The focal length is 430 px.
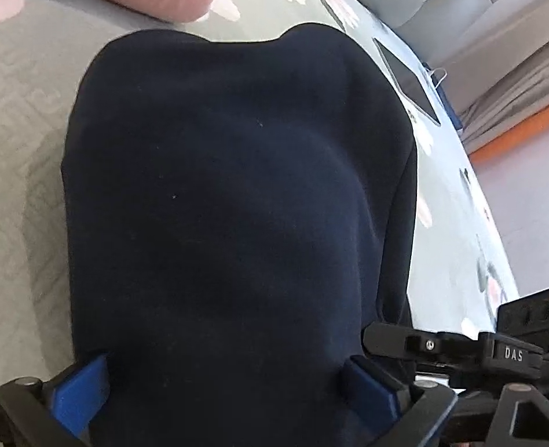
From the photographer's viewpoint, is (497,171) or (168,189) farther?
(497,171)

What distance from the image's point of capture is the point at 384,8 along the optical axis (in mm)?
1079

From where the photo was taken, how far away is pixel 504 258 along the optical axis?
1040 millimetres

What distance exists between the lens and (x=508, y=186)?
1.564 m

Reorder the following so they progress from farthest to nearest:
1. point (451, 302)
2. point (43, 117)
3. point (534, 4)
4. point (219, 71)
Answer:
point (534, 4)
point (451, 302)
point (43, 117)
point (219, 71)

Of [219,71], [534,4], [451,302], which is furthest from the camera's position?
[534,4]

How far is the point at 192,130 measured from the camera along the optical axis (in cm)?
14.7

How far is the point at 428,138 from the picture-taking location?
86.9cm

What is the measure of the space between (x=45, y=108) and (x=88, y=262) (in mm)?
130

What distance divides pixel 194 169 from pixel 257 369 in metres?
0.068

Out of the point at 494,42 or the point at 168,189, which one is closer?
the point at 168,189

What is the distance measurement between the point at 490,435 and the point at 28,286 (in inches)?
7.18

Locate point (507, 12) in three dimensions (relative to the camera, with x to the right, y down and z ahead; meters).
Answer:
(0.934, -0.829, 1.375)

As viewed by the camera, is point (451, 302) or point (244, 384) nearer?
point (244, 384)

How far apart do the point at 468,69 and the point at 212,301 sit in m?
1.811

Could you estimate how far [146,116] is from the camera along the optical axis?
0.477 feet

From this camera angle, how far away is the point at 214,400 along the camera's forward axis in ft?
0.398

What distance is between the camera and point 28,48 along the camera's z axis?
221 mm

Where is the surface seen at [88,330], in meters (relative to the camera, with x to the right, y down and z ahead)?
(-0.061, 0.035, 0.130)

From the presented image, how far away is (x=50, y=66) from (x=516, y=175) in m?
1.729

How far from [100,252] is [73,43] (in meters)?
0.191

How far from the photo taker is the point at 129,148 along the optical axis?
0.462ft

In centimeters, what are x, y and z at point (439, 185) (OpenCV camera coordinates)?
(30.6, -7.2, 76.0)
